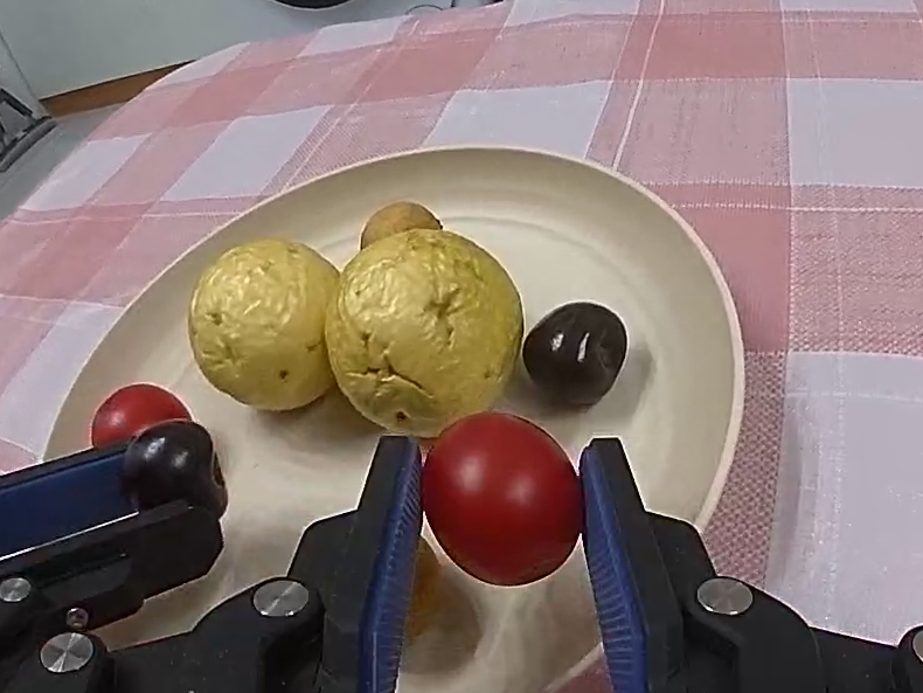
toward the red cherry tomato at (x=499, y=484), the camera-relative depth direction for the plate at (x=577, y=231): closer
In this shot, the vertical image direction of the red cherry tomato at (x=499, y=484) with respect to the plate at (x=577, y=231) is down.
